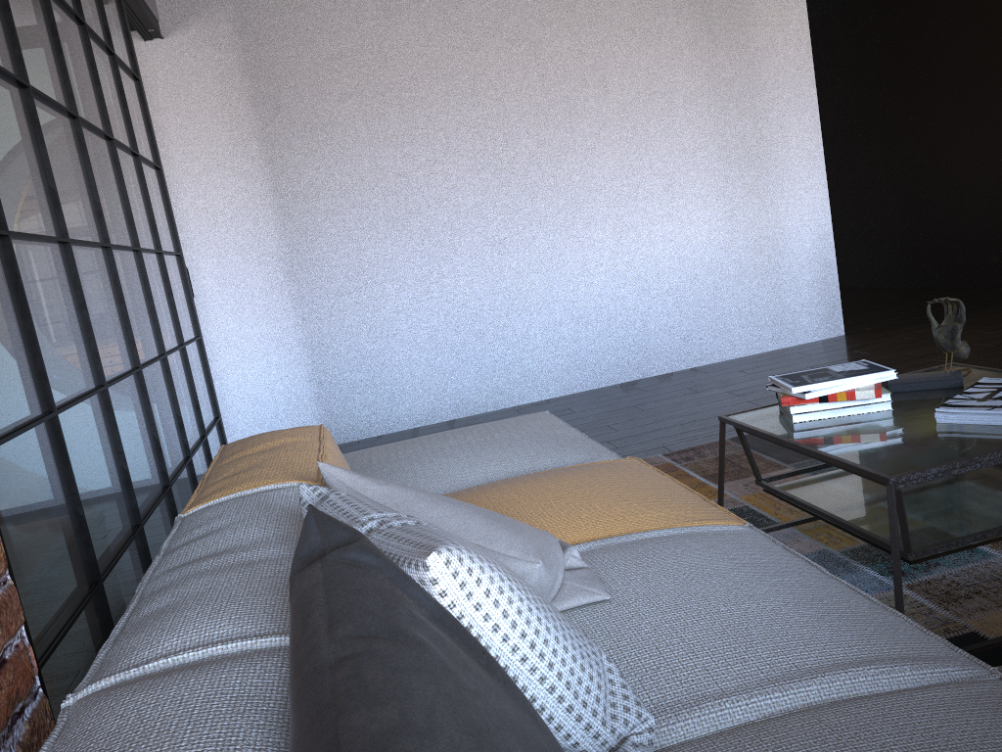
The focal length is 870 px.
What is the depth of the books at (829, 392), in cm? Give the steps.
Edges: (767, 384), (894, 378)
Physical size ≈ 33.7 cm
Apparent size = √((894 − 767)² + (384 − 378)²) = 127 px
Depth = focal length × physical size / apparent size = 870 × 33.7 / 127 = 230.9 cm
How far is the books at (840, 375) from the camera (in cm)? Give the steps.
Edges: (779, 388), (892, 368)
Physical size ≈ 30.4 cm
Apparent size = √((892 − 779)² + (388 − 368)²) = 115 px
Depth = focal length × physical size / apparent size = 870 × 30.4 / 115 = 230.0 cm
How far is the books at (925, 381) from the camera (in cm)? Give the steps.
Edges: (887, 383), (963, 378)
Physical size ≈ 20.8 cm
Apparent size = √((963 − 887)² + (383 − 378)²) = 76 px
Depth = focal length × physical size / apparent size = 870 × 20.8 / 76 = 238.1 cm
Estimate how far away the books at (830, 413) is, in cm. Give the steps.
Edges: (788, 418), (891, 407)
Physical size ≈ 27.7 cm
Apparent size = √((891 − 788)² + (418 − 407)²) = 104 px
Depth = focal length × physical size / apparent size = 870 × 27.7 / 104 = 231.7 cm
